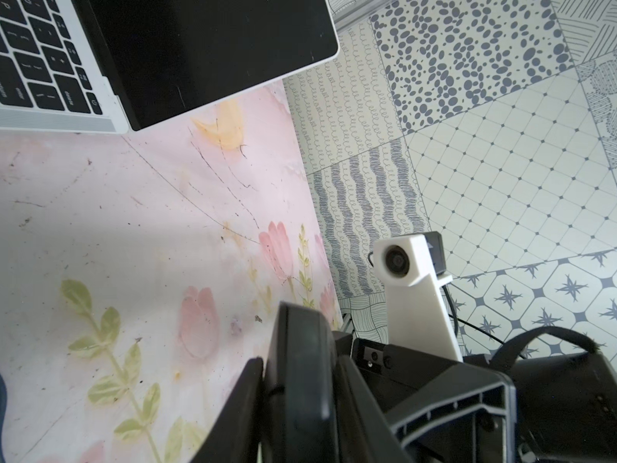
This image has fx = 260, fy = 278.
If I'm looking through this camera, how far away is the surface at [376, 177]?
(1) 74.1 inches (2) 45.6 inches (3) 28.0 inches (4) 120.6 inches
3
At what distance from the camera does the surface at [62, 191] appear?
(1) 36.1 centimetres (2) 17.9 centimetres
2
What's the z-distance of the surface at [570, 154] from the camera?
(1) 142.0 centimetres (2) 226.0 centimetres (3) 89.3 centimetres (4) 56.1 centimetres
4
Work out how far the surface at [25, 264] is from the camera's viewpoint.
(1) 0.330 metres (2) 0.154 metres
2
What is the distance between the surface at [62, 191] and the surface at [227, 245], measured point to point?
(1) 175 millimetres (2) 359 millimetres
1
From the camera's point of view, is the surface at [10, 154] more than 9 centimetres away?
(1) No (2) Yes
2
